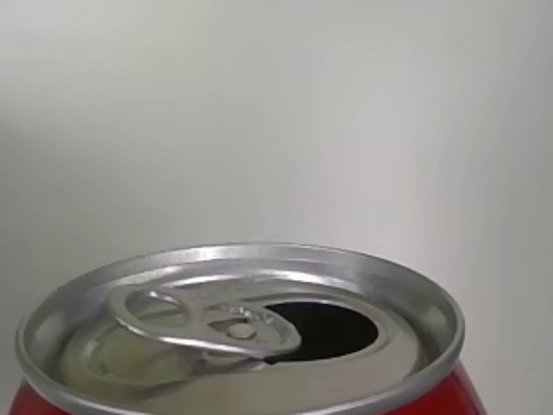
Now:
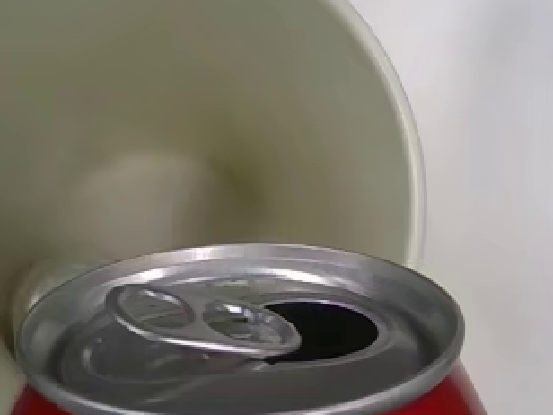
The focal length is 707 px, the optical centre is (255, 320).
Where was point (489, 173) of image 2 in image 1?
out of view
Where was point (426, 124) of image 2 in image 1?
out of view
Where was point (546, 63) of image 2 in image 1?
out of view
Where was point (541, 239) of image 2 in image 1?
out of view
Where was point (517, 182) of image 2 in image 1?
out of view
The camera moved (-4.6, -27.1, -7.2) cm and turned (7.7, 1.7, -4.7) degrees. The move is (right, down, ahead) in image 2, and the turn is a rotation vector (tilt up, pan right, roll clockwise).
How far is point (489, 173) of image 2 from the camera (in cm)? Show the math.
Same point in image 1: out of view, so can't triangulate
Estimated depth ≈ 50.1 cm
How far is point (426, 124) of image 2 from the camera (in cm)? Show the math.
Same point in image 1: out of view, so can't triangulate
Estimated depth ≈ 49.9 cm
